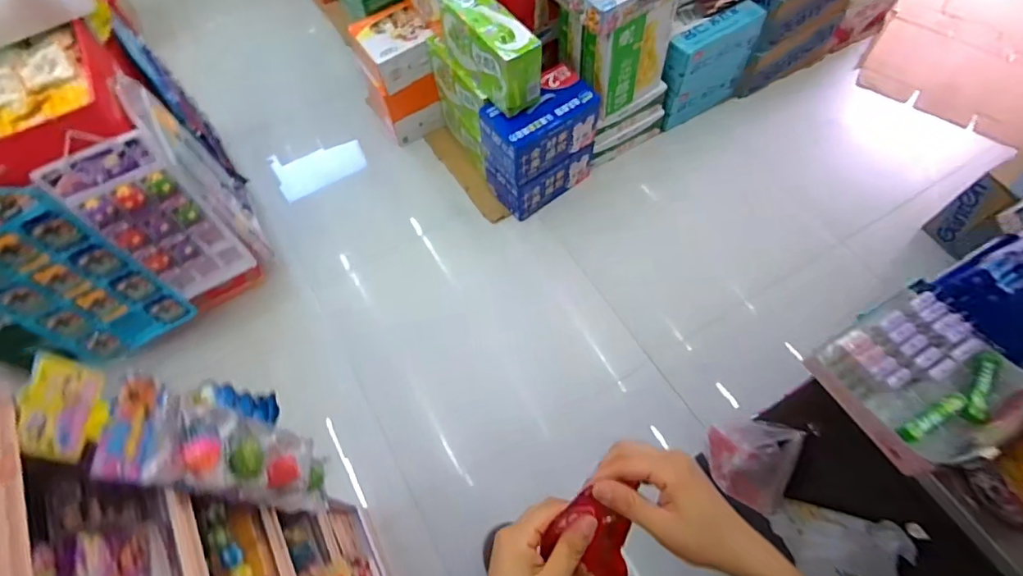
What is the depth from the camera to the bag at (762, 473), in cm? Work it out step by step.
Edge pixels: (707, 434), (806, 434)
True size across the view ≈ 19.2 cm
Apparent size = 806 - 707 = 99 px
Focal length ≈ 520 px
Distance from the camera = focal length * true size / apparent size = 520 * 19.2 / 99 = 100.8 cm
